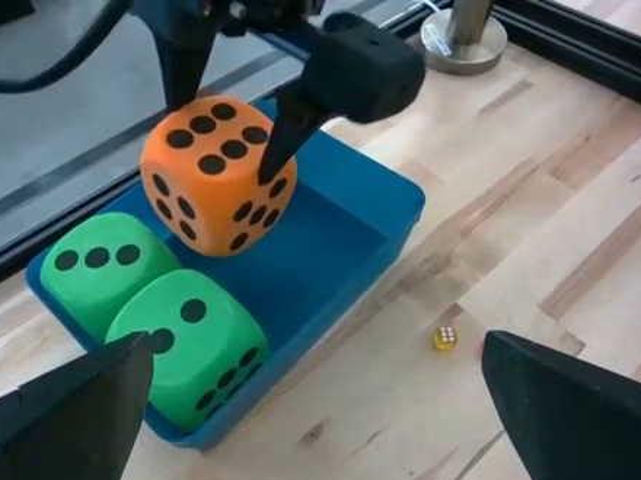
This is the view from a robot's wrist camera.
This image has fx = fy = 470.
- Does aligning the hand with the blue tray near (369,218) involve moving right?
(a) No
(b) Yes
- (b)
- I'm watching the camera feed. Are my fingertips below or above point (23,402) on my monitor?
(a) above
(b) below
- (a)
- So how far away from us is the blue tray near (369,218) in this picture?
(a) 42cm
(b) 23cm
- (a)
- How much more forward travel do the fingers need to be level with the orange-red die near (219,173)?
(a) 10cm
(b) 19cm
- (b)
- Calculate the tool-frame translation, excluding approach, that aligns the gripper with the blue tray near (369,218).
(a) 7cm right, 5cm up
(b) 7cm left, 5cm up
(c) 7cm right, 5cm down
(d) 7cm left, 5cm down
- (c)
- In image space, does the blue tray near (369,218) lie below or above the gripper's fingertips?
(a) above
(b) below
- (a)
